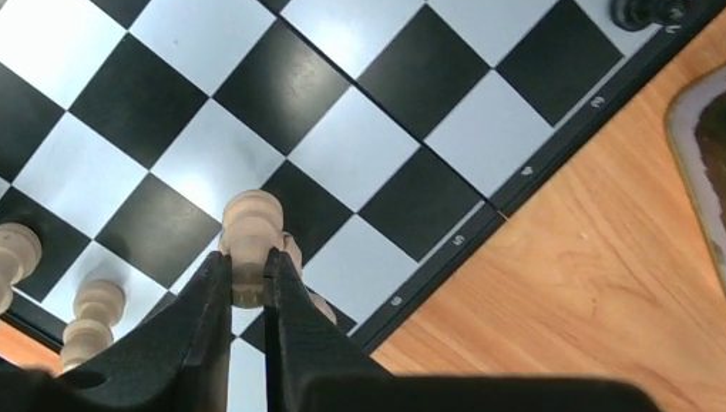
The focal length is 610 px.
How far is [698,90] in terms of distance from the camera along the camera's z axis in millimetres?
232

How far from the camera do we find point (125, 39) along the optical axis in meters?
0.173

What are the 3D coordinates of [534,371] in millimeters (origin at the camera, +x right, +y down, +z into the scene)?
(72, 71, 278)

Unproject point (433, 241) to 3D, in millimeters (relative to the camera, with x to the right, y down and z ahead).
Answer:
(24, 12, 223)

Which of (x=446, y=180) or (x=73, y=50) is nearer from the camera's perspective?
(x=73, y=50)

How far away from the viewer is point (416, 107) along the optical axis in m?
0.201

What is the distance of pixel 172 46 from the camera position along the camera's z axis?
0.579ft

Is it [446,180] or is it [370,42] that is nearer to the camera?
[370,42]

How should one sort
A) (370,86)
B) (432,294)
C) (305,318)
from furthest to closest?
1. (432,294)
2. (370,86)
3. (305,318)

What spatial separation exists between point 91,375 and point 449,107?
0.512 feet

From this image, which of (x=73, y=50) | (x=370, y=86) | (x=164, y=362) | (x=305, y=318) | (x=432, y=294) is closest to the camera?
(x=164, y=362)

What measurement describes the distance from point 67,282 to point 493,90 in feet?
0.513

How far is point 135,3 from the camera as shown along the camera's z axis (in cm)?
16.9

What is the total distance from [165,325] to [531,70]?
153 millimetres

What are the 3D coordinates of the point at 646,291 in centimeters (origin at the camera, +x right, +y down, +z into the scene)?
(11.6, 3.5, 27.2)

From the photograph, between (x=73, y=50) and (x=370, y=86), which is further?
(x=370, y=86)

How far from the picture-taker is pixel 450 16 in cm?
19.2

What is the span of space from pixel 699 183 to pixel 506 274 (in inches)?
3.01

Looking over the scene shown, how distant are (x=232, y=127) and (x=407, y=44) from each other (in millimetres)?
60

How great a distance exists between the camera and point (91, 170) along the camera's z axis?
0.185 metres

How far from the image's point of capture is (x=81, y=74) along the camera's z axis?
0.174 metres

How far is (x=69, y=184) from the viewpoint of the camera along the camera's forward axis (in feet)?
0.610

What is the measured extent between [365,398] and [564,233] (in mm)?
232
